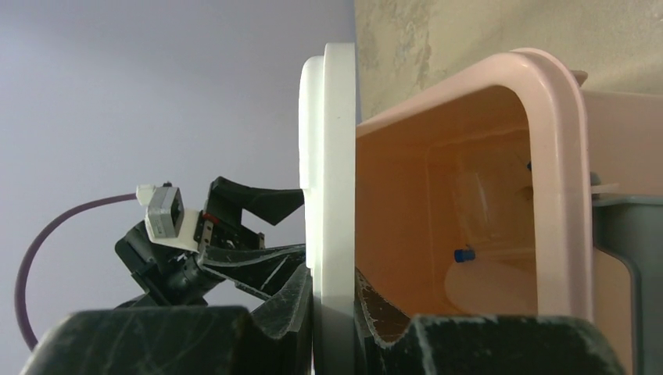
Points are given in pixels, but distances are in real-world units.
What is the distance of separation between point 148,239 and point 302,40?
51.1cm

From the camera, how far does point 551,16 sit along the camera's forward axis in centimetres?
26.2

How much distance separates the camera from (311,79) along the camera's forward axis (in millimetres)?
118

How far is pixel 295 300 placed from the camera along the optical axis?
97mm

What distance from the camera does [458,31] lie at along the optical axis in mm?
380

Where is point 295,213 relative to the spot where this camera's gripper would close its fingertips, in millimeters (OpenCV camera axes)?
(-89, 12, 589)

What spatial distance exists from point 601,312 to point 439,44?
379mm

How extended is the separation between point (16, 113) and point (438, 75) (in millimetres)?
721

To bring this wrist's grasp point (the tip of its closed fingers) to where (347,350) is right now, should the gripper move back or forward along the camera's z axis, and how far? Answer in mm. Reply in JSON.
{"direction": "back", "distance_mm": 47}

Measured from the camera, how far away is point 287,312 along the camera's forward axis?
8.7 cm

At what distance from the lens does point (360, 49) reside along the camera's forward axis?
2.327 ft

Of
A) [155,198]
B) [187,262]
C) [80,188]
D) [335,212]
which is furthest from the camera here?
[80,188]

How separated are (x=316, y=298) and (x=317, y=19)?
0.740 metres

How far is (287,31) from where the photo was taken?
710 mm

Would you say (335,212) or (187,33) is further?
(187,33)

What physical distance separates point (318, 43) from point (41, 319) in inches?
29.97

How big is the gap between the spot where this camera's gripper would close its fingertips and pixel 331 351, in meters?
0.049

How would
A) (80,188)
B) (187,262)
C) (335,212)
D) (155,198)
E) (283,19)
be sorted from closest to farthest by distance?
(335,212) < (155,198) < (187,262) < (80,188) < (283,19)

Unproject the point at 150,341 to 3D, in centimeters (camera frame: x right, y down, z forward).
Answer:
(-1.7, 1.4, 3.1)

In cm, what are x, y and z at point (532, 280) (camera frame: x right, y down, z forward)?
(17.1, 7.8, 29.5)

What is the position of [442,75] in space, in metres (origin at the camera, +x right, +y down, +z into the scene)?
(0.130, -0.145, 0.420)

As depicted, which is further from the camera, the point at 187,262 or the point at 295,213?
the point at 295,213

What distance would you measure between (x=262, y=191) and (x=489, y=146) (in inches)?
10.86

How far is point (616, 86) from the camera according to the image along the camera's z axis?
0.722 ft

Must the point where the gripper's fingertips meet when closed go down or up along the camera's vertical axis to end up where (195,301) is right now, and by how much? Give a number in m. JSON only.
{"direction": "down", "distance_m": 0.104}

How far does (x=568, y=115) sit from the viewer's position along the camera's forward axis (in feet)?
0.357
